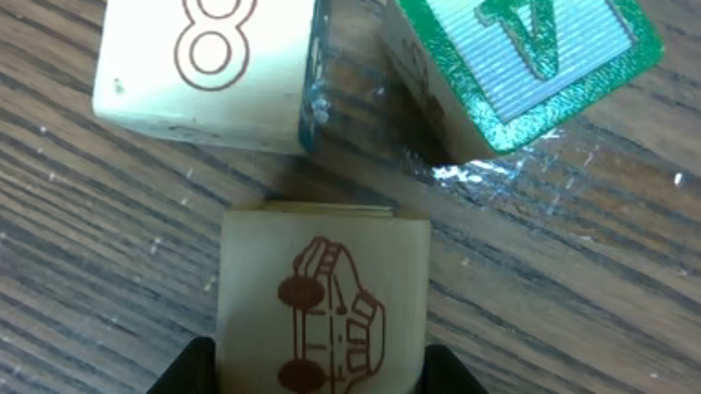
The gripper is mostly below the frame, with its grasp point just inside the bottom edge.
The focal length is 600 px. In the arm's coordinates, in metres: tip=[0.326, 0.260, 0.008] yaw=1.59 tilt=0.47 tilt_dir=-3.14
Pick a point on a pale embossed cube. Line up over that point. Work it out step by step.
Pale embossed cube: at (209, 57)
Going straight down, the gripper lands at: (335, 375)
Offset right in the picture: about -0.018 m
Offset up in the picture: about 0.048 m
Picture right, in the arm's axes = (cos(yaw), sin(yaw)) = (cos(1.59), sin(1.59)) = (-0.019, 1.000)
Picture up, in the arm's axes = (-sin(yaw), cos(yaw)) = (-1.000, -0.019)
Move = offset right * picture right + offset up * picture up = -0.018 * (-0.019, 1.000) + 0.048 * (-1.000, -0.019) = (-0.048, -0.019) m
Target = tip + move = (0.326, 0.260) + (-0.048, -0.019) = (0.278, 0.241) m
Distance to move = sqrt((-0.048)^2 + (-0.019)^2) = 0.052 m
Lined up before moving (within 0.02 m)? 0.052 >= 0.02, so no
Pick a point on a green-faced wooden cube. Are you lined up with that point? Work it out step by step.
Green-faced wooden cube: at (518, 33)
Going straight down, the gripper lands at: (335, 375)
Offset right in the picture: about 0.026 m
Offset up in the picture: about 0.053 m
Picture right, in the arm's axes = (cos(yaw), sin(yaw)) = (cos(1.59), sin(1.59)) = (-0.019, 1.000)
Picture up, in the arm's axes = (-sin(yaw), cos(yaw)) = (-1.000, -0.019)
Move = offset right * picture right + offset up * picture up = 0.026 * (-0.019, 1.000) + 0.053 * (-1.000, -0.019) = (-0.053, 0.025) m
Target = tip + move = (0.326, 0.260) + (-0.053, 0.025) = (0.273, 0.285) m
Distance to move = sqrt((-0.053)^2 + 0.025^2) = 0.059 m
Lined up (within 0.02 m)? 0.059 >= 0.02, so no
